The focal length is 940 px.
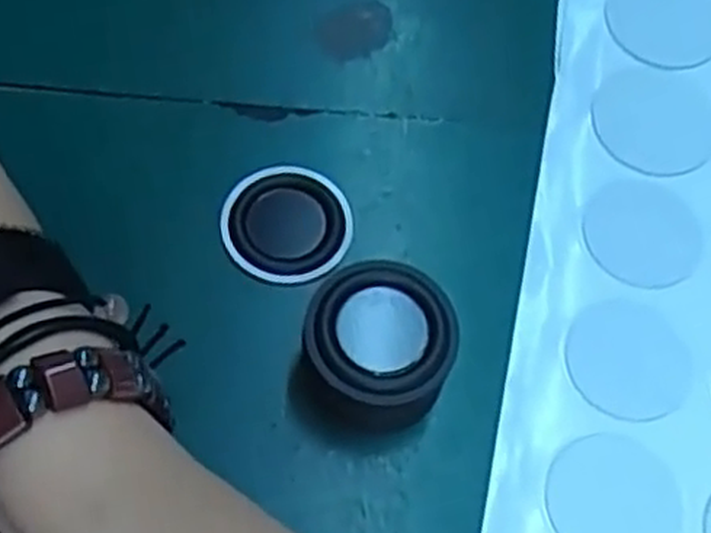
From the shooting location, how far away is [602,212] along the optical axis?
0.291m

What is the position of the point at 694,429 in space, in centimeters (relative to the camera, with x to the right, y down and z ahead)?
(9.2, 4.5, 26.4)

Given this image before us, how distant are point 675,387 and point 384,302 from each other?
3.48 inches

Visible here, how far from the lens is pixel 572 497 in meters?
0.254

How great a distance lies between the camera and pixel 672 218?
0.293m

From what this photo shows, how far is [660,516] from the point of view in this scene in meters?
0.254

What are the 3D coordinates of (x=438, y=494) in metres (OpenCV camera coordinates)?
(0.022, 0.062, 0.254)

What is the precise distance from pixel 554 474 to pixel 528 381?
2.7 cm

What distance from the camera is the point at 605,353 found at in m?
0.272

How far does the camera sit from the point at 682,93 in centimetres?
31.1

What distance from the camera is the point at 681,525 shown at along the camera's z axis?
0.833 feet

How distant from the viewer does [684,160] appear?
301 mm

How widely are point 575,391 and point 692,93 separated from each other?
111 mm

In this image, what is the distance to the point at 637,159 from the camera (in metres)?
0.301

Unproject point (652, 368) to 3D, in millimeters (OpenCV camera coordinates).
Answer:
(83, 29, 271)
